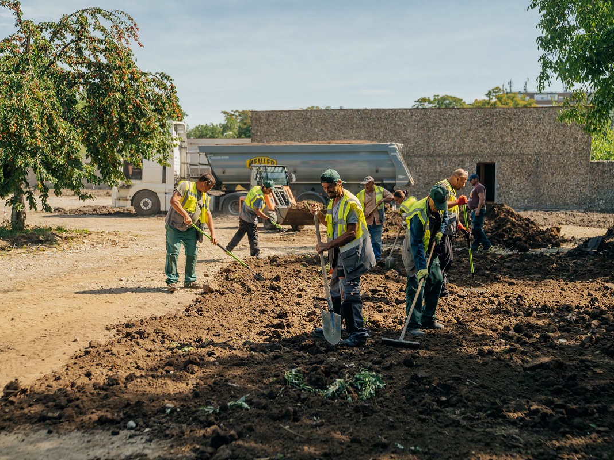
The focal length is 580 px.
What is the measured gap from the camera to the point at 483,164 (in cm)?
2605

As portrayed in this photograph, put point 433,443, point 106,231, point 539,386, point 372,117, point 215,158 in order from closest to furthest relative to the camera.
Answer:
point 433,443 < point 539,386 < point 106,231 < point 215,158 < point 372,117

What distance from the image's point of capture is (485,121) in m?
25.2

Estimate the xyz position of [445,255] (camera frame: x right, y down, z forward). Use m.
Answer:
(1.54, 0.28, 6.47)

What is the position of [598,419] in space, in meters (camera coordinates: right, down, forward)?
(2.07, 1.35, 4.11)

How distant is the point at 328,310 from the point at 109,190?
34.1 meters

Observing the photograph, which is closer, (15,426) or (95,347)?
(15,426)

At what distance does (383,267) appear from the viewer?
10.6 m

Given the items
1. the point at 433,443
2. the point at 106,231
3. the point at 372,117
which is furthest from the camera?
the point at 372,117

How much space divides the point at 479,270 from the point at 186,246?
5.15 meters

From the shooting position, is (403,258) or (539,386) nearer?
(539,386)

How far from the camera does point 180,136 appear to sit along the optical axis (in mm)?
21987

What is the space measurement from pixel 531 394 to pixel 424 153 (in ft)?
70.8

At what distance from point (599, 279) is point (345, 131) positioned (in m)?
17.3

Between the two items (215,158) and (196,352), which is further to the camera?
(215,158)

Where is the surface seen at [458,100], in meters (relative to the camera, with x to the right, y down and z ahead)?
(14.10, -12.04, 54.09)

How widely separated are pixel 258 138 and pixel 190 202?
17862 millimetres

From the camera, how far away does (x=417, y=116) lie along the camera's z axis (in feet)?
83.2

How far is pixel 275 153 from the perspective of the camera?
2157cm

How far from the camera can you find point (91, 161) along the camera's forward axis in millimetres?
14700

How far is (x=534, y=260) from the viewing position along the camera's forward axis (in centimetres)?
1116

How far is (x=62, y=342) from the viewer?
612 centimetres

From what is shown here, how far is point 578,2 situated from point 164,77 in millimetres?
9808
